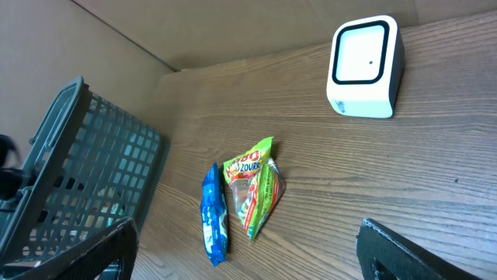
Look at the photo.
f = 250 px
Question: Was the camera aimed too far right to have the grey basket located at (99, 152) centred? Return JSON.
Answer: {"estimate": "yes"}

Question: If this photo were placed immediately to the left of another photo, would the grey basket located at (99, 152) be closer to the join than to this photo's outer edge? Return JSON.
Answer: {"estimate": "no"}

